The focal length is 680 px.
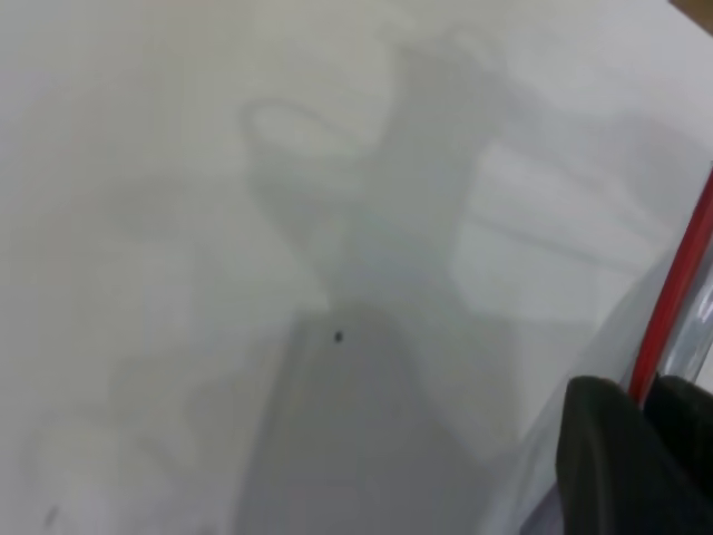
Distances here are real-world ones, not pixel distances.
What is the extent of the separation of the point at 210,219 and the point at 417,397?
12.7 centimetres

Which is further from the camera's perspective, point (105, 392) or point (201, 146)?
point (201, 146)

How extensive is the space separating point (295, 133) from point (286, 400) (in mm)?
144

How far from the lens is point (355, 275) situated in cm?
33.5

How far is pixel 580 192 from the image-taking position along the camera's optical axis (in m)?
0.443

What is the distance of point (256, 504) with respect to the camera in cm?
26.8

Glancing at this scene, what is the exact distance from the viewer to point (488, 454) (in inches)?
12.86

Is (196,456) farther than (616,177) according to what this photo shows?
No

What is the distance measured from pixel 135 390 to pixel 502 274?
0.680 feet

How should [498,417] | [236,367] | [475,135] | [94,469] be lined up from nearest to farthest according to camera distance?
[94,469] < [236,367] < [498,417] < [475,135]

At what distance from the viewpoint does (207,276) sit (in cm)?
29.8

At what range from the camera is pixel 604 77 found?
513mm

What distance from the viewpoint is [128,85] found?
0.322 metres

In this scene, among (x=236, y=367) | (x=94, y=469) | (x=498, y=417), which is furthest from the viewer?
(x=498, y=417)

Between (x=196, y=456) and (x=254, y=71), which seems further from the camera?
(x=254, y=71)

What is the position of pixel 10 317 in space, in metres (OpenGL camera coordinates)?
(-0.131, -0.015, -0.256)

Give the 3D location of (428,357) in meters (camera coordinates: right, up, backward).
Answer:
(0.031, -0.040, -0.334)

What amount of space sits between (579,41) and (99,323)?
1.353ft

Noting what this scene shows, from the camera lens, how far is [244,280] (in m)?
0.306

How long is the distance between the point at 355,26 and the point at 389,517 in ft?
0.923

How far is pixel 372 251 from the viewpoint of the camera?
34.6 centimetres

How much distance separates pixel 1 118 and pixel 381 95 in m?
0.199

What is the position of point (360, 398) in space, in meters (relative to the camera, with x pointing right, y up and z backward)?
(-0.002, -0.056, -0.308)
